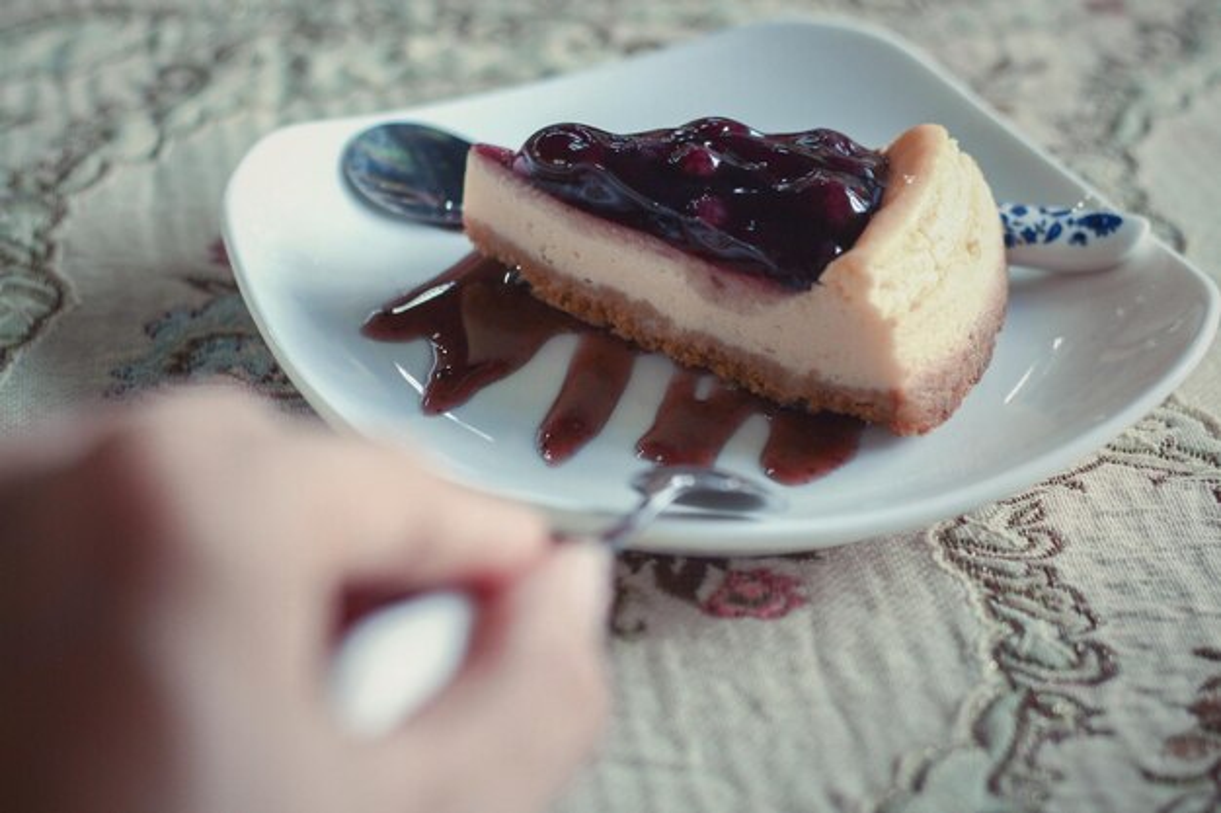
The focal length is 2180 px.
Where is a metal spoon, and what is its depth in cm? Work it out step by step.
Location: (439, 174)
Opposite edges: (340, 162), (1142, 238)
Apparent span = √((1142 - 340)² + (238 - 162)²) = 806 px
Real span ≈ 17.5 cm
Distance from the camera = focal length · real span / apparent span = 2180 · 17.5 / 806 = 47.3 cm
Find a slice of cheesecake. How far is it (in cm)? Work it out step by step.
Location: (761, 256)
Opposite edges: (465, 190), (1003, 310)
Apparent span = √((1003 - 465)² + (310 - 190)²) = 551 px
Real span ≈ 10.9 cm
Distance from the camera = focal length · real span / apparent span = 2180 · 10.9 / 551 = 43.1 cm
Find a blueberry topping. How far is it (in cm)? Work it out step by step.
Location: (720, 192)
Opposite edges: (513, 160), (872, 211)
Apparent span = √((872 - 513)² + (211 - 160)²) = 363 px
Real span ≈ 7.1 cm
Distance from the camera = focal length · real span / apparent span = 2180 · 7.1 / 363 = 42.6 cm
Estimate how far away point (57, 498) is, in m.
0.301
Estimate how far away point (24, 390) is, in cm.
42.4
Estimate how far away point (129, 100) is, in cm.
53.1
